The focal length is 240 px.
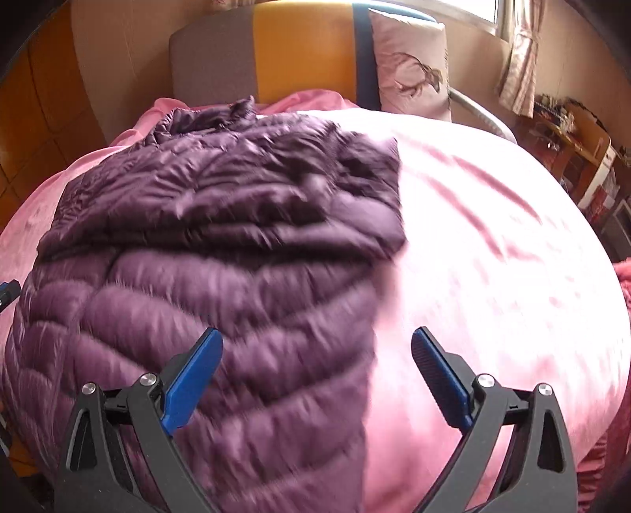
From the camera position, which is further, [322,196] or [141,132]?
[141,132]

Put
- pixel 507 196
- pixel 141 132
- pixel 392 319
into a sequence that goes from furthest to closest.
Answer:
pixel 141 132, pixel 507 196, pixel 392 319

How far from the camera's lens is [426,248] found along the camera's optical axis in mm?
200

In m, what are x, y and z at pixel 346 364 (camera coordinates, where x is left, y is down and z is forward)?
(-0.017, 0.056, 0.128)

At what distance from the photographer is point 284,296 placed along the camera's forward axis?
0.493ft

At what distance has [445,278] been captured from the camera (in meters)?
0.178

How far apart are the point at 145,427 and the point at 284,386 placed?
83 mm

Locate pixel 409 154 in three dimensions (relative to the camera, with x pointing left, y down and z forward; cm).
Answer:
(-12.0, -14.1, 27.5)

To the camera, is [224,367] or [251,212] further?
[251,212]

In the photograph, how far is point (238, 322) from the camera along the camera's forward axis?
0.141m

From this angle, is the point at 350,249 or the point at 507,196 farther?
the point at 507,196

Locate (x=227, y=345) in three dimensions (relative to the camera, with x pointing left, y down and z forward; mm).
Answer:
(52, 48, 132)

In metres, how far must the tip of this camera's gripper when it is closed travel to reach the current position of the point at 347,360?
0.024

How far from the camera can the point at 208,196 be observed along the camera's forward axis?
171 millimetres

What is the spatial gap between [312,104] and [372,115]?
19.60 inches

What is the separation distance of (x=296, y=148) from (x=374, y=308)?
0.461 ft

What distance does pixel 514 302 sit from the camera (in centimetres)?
15.3

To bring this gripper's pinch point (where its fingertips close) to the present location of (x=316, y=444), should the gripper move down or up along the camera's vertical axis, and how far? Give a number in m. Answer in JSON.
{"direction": "down", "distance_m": 0.055}

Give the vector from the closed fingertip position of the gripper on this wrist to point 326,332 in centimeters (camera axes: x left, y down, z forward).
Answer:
(-0.5, 0.2, 0.6)

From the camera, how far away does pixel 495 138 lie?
1.093 feet

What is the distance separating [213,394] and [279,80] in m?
1.009

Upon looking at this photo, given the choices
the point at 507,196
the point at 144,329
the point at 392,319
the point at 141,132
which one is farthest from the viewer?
the point at 141,132

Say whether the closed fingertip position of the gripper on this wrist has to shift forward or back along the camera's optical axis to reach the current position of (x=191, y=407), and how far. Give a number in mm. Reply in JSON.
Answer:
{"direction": "back", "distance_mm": 57}

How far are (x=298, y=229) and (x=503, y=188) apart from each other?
0.273 meters

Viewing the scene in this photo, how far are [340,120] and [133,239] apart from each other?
0.321 metres

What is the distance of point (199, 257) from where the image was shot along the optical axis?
17.0 centimetres

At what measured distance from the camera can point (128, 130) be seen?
0.526 m
